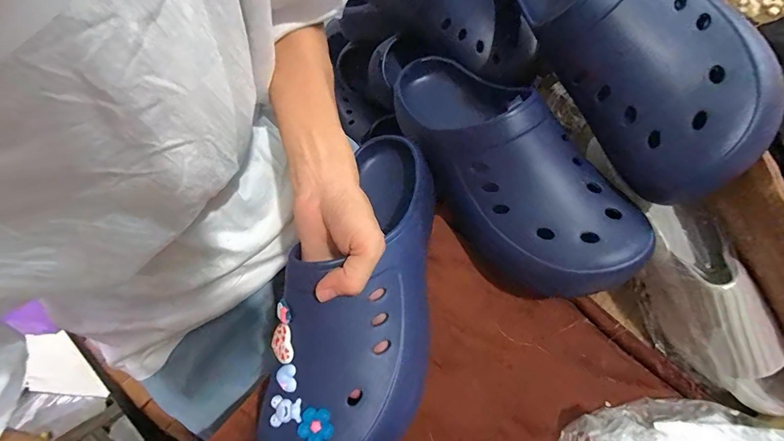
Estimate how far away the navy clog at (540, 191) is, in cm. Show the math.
Edge pixels: (412, 61), (613, 288)
Actual size ~ 26.9 cm
Size in the image = sqrt((613 - 412)**2 + (288 - 61)**2) = 303 px
Focal length ~ 380 px
Distance = focal length * actual size / size in the image = 380 * 26.9 / 303 = 33.7 cm
